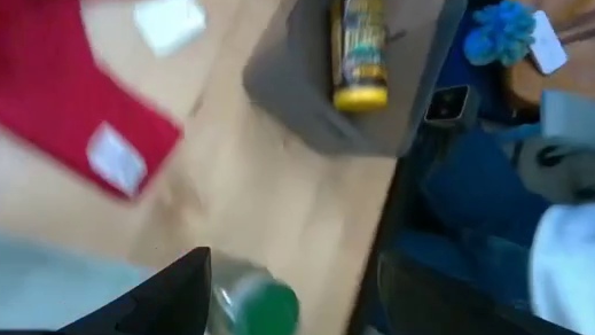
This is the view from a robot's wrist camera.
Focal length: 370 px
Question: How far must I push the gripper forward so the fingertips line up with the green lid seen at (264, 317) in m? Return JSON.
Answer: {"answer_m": 0.081}

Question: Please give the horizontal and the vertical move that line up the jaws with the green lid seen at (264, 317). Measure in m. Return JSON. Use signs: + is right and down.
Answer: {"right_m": -0.003, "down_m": 0.079}

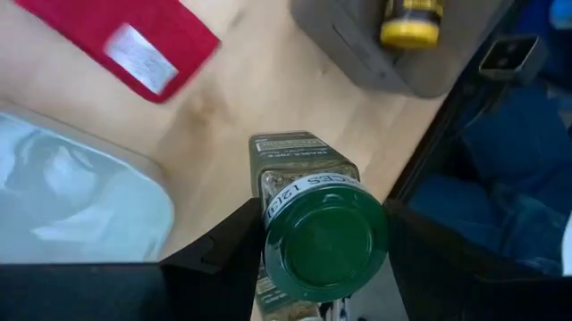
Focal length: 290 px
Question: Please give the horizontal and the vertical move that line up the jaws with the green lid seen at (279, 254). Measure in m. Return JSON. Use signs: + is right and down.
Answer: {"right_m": -0.013, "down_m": 0.002}

